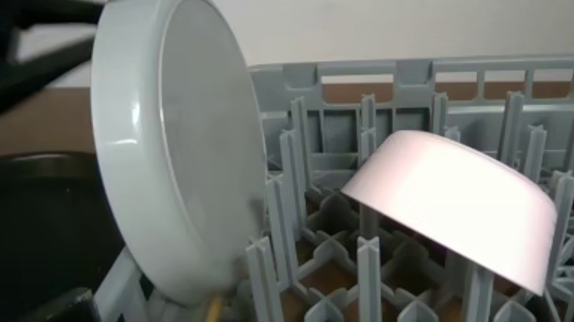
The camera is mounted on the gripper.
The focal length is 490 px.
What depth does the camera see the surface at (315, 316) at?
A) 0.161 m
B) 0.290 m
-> B
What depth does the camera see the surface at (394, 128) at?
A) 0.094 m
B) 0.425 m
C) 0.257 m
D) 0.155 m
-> B
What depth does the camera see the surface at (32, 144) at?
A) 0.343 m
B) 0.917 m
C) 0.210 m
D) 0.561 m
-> D
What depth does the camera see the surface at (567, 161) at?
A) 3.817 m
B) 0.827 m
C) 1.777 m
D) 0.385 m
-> D
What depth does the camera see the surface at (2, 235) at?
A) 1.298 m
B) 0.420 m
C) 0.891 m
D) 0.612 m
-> B
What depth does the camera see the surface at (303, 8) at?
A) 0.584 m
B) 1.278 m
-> A
